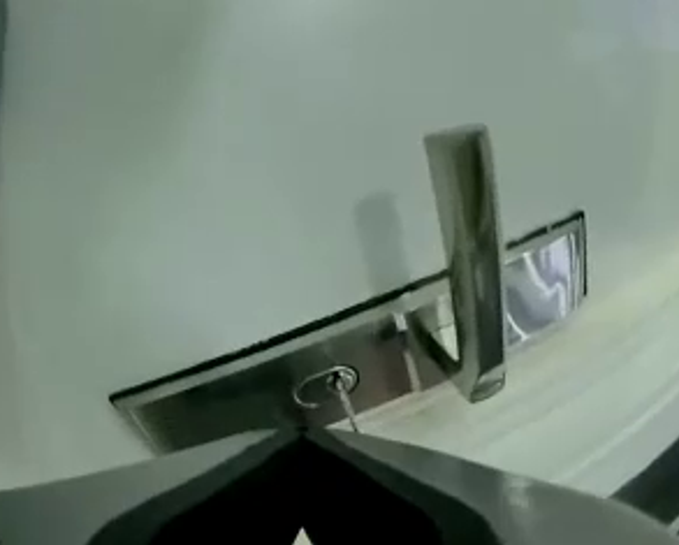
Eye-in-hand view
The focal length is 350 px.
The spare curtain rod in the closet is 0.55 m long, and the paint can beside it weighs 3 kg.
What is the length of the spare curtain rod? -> The spare curtain rod is 0.55 m long.
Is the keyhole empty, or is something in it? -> Something is in it: it looks like a key with a metal ring attached.
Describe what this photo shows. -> A pale door fills most of the view, with a shiny metal plate and a lever handle fixed to it. A key with a ring sits in the lock on the plate. The dark and grey parts of a gripper reach in from the bottom edge.
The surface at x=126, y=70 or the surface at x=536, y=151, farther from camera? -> The surface at x=536, y=151
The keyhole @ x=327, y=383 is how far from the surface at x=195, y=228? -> 11 centimetres
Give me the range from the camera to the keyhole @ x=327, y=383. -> 20 centimetres
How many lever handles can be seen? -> One
